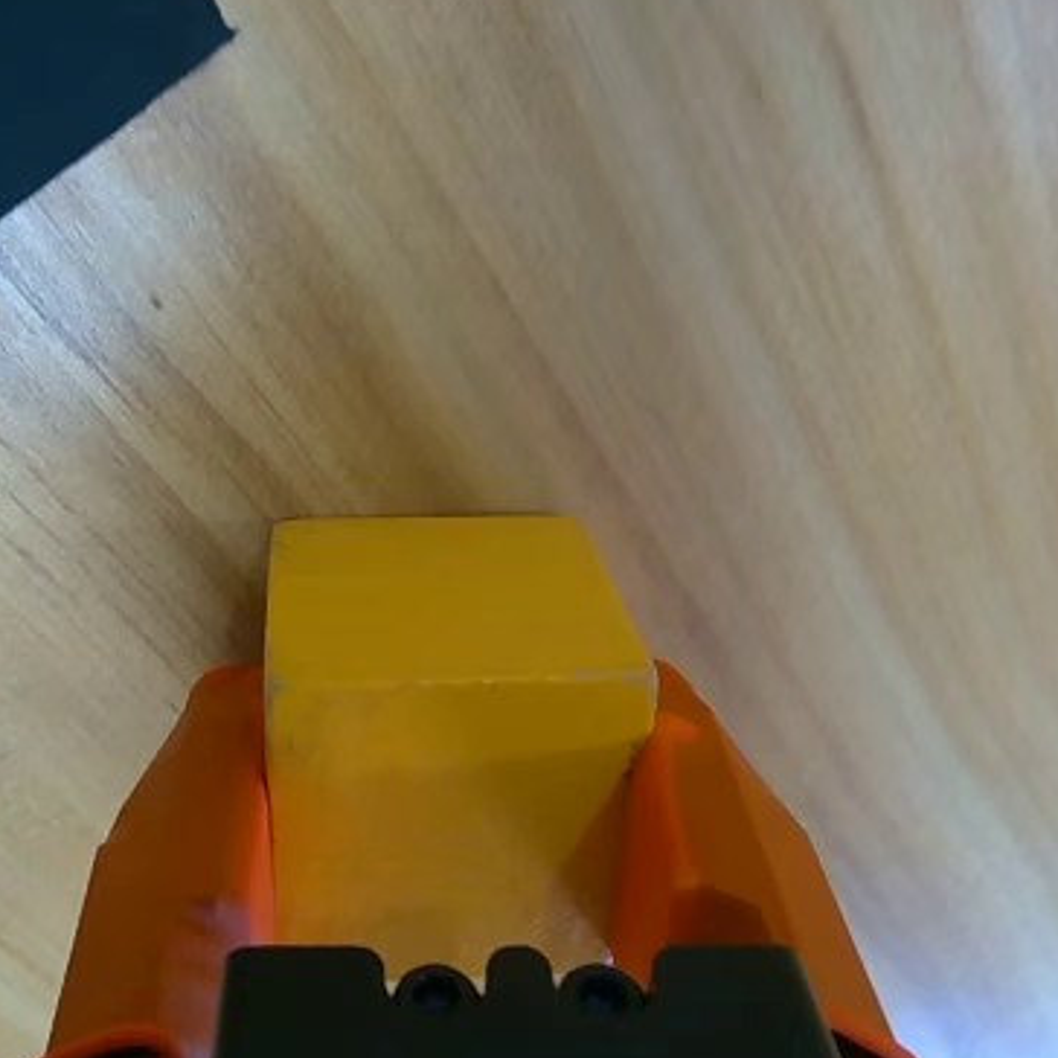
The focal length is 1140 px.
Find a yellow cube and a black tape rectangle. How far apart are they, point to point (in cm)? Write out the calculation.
Yellow cube: pixel (457, 661), depth ~ 11.3 cm
Black tape rectangle: pixel (71, 15), depth ~ 11.2 cm
Difference in the image plane ~ 7.4 cm
Depth difference = 11.3 - 11.2 = 0.1 cm
Straight-line distance = sqrt(difference in the image plane**2 + depth difference**2) = sqrt(7.4**2 + 0.1**2) = 7.4 cm
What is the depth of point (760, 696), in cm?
16.3
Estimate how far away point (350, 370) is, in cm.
13.3
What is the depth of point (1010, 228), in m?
0.133
